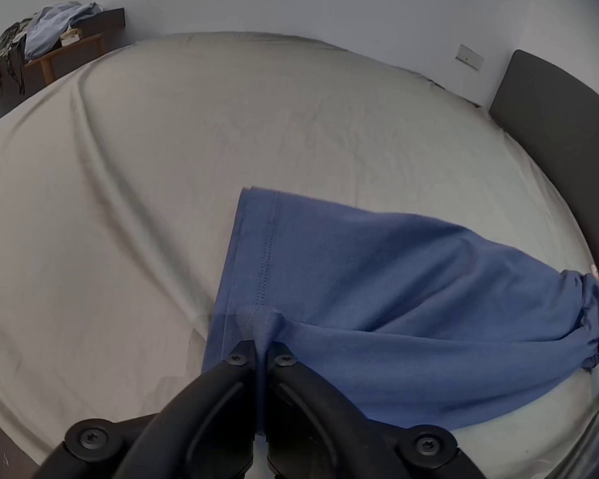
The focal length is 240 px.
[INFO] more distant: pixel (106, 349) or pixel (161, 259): pixel (161, 259)
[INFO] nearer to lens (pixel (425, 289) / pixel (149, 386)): pixel (149, 386)
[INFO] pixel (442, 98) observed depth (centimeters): 73.7
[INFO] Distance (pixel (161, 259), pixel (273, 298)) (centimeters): 7.6
